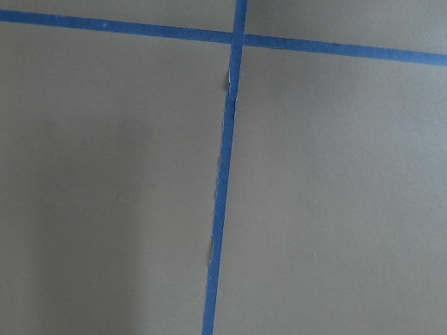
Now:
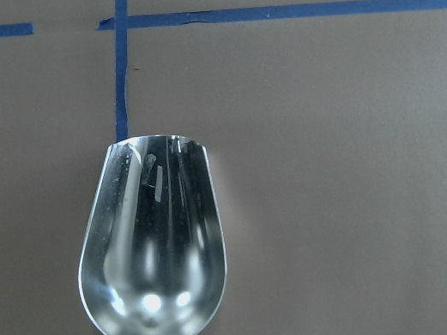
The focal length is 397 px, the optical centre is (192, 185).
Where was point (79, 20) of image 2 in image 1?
out of view
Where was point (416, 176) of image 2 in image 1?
[17, 161]
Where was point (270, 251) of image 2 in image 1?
out of view
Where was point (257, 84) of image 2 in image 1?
out of view
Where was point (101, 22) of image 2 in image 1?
out of view
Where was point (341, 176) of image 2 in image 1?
out of view
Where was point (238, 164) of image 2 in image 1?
out of view
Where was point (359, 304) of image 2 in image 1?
out of view
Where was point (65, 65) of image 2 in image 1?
out of view
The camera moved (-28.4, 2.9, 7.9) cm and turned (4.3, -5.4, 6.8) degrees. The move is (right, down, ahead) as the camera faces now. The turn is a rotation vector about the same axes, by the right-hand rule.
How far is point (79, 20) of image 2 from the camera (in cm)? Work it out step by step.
Match in image 1: out of view, so can't triangulate
Estimated depth ≈ 31.6 cm
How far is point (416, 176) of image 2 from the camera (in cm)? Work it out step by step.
Match in image 1: (17, 161)
Lens distortion: small
Corrected for the turn = (17, 161) rotated by (-4.3, 5.4, -6.8) degrees = (60, 209)
Shift in x = 60 − 416 = -356 px
Pixels from centre = 60 − 192 = -132 px
Depth = (focal length × move right − pixels from centre × move ahead) ÷ shift = (397 × (-28.4) − (-132) × 7.9) ÷ (-356) = (-11274.8 − (-1042.8)) ÷ (-356) = -10232 ÷ (-356) = 28.7 cm
